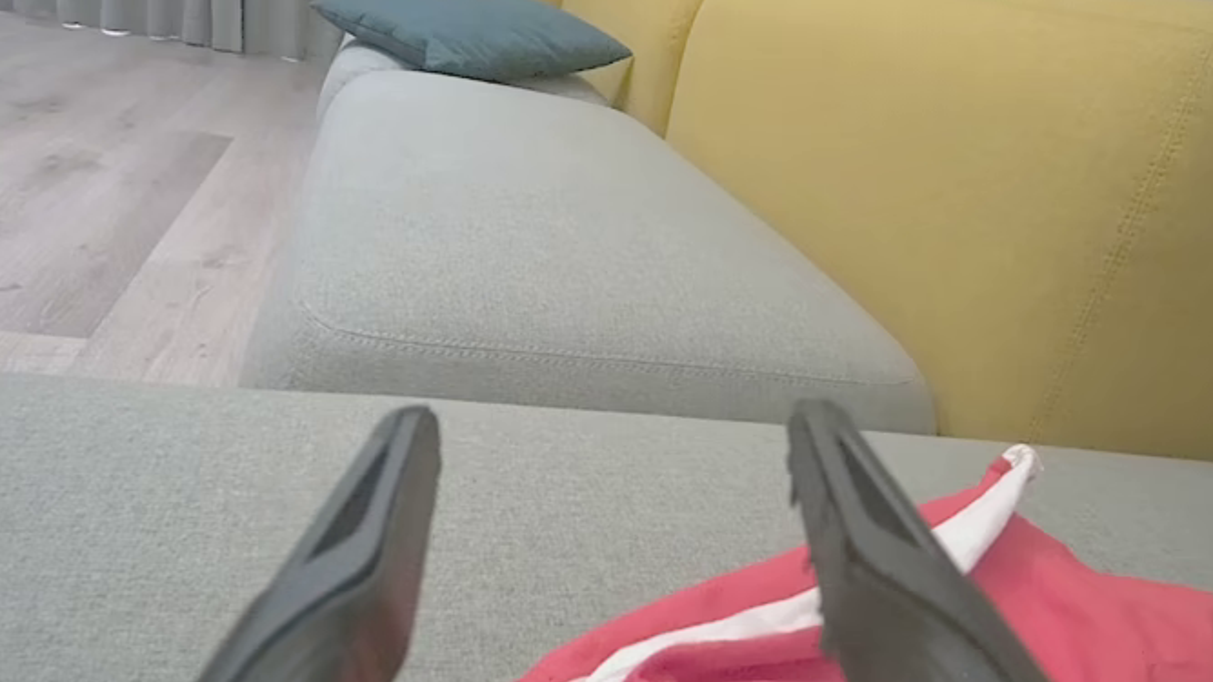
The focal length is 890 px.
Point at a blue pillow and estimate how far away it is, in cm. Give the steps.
Position in the image: (473, 31)
Edges: (315, 2), (632, 59)
Size in the image = sqrt((632 - 315)**2 + (59 - 2)**2) = 322 px
Actual size ~ 66.0 cm
Distance = focal length * actual size / size in the image = 890 * 66.0 / 322 = 182.4 cm
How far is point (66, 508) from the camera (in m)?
0.336
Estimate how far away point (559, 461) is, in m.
0.435
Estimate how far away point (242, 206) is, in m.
1.820
